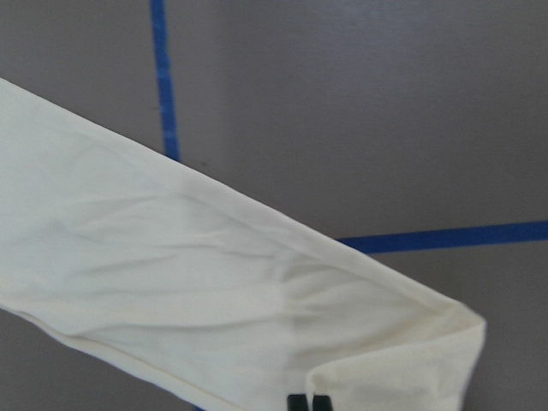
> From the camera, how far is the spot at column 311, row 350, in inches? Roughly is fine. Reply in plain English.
From the lens, the spot at column 311, row 350 is about 9 inches away.
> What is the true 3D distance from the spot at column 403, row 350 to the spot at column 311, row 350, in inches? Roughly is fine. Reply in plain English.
Measured point to point, the spot at column 403, row 350 and the spot at column 311, row 350 are 2 inches apart.
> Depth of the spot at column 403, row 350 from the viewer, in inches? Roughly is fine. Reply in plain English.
The distance from the camera to the spot at column 403, row 350 is 8 inches.
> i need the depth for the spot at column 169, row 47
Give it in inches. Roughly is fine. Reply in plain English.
From the lens, the spot at column 169, row 47 is about 10 inches away.
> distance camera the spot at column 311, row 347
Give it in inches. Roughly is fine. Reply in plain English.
Relative to the camera, the spot at column 311, row 347 sits at a depth of 9 inches.
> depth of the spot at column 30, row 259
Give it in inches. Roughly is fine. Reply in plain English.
Looking through the camera, the spot at column 30, row 259 is about 11 inches away.
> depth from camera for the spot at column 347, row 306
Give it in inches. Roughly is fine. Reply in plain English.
The spot at column 347, row 306 lies at roughly 9 inches from the camera.
